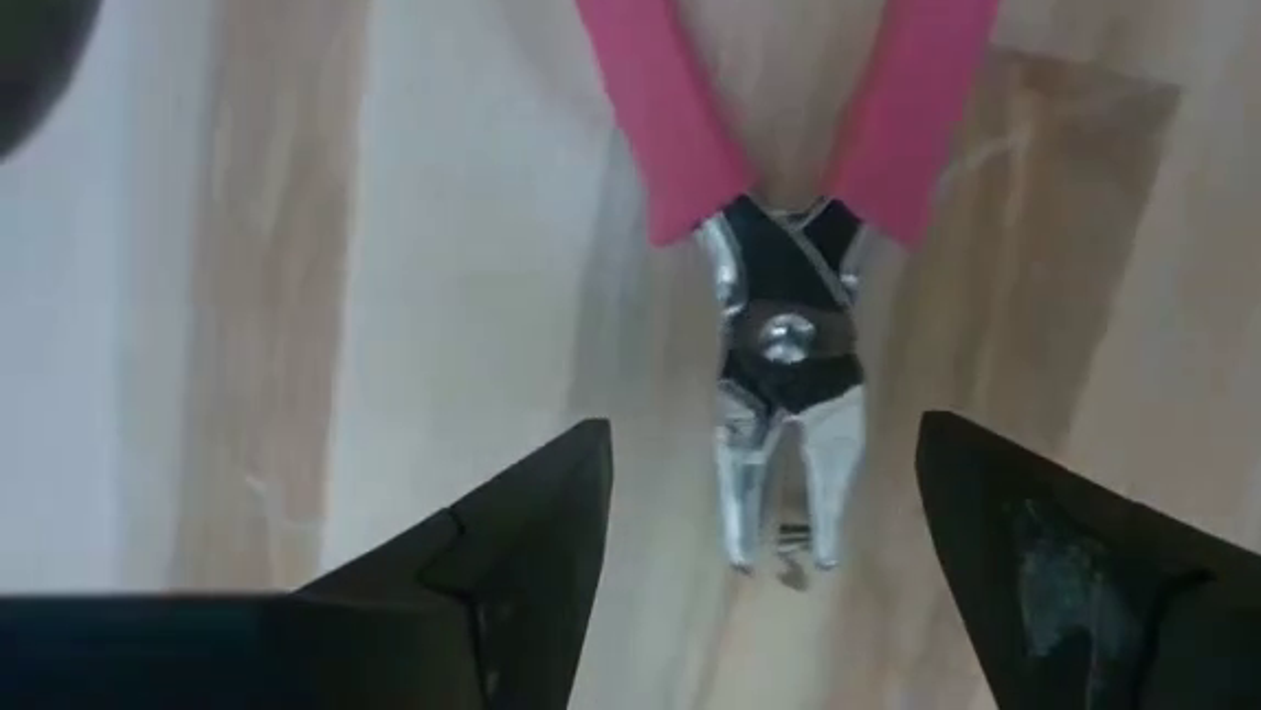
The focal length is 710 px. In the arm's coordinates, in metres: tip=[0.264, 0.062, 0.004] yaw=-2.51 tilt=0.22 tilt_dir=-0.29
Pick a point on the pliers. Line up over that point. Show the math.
Pliers: at (785, 337)
Spot straight below the gripper: (775, 435)
Offset right in the picture ≈ 0.002 m
Offset up in the picture ≈ 0.016 m
Picture right, in the arm's axes = (cos(yaw), sin(yaw)) = (cos(-2.51), sin(-2.51)) = (-0.807, -0.590)
Picture up, in the arm's axes = (-sin(yaw), cos(yaw)) = (0.590, -0.807)
Move = offset right × picture right + offset up × picture up = 0.002 × (-0.807, -0.590) + 0.016 × (0.590, -0.807) = (0.008, -0.014) m
New position = tip + move = (0.264, 0.062) + (0.008, -0.014) = (0.272, 0.048) m
Length of the move = √(0.008² + (-0.014)²) = 0.016 m
Lined up before moving (within 0.02 m)? 0.016 < 0.02, so yes
